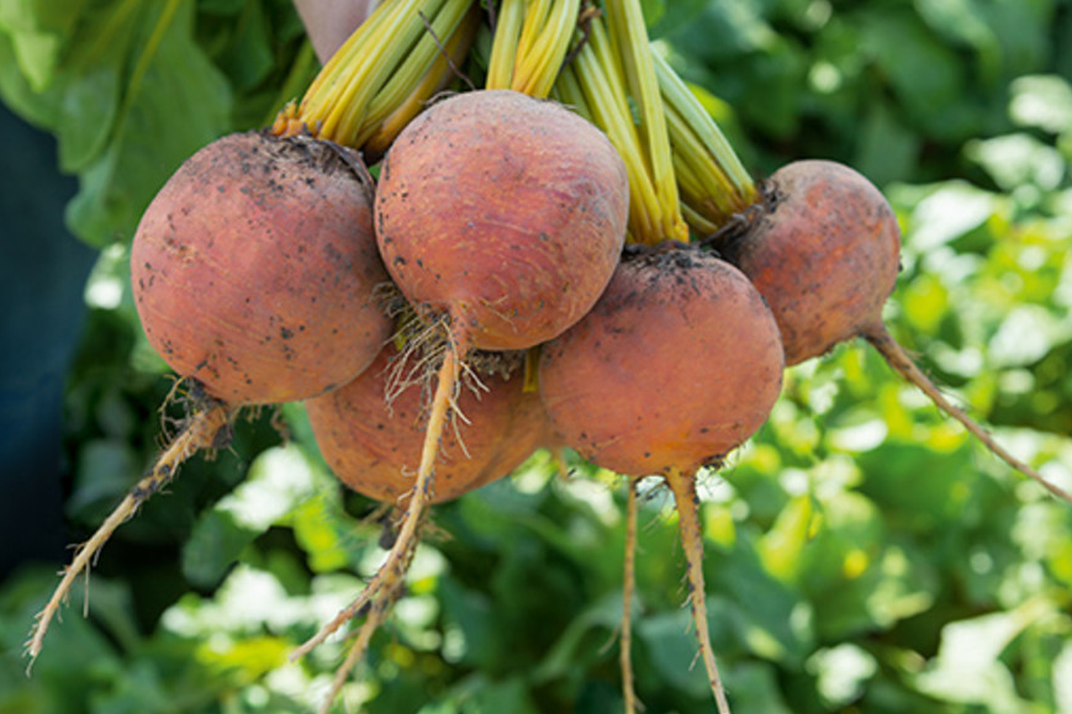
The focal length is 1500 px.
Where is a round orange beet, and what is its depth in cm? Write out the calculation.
Location: (262, 269)
Edge pixels: (259, 132), (268, 402)
Size in pixels = √((268 − 259)² + (402 − 132)²) = 270 px
Actual size ≈ 7.8 cm
Distance = focal length × actual size / size in pixels = 1500 × 7.8 / 270 = 43.3 cm
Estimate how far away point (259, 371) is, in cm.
43.7
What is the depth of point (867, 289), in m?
0.506
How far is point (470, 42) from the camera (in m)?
0.495
